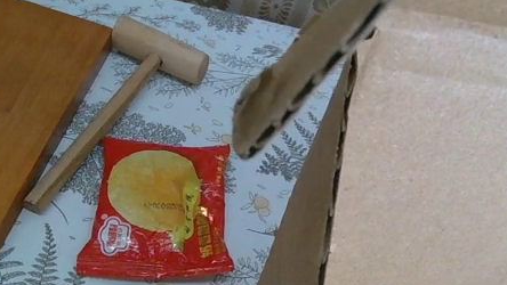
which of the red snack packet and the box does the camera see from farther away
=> the red snack packet
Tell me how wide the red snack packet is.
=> roughly 3.0 inches
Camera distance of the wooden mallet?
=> roughly 13.3 inches
